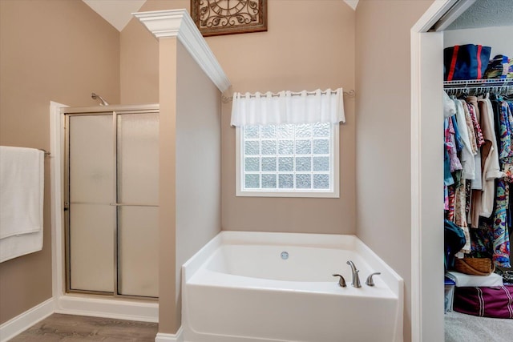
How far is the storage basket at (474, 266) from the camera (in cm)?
188.8
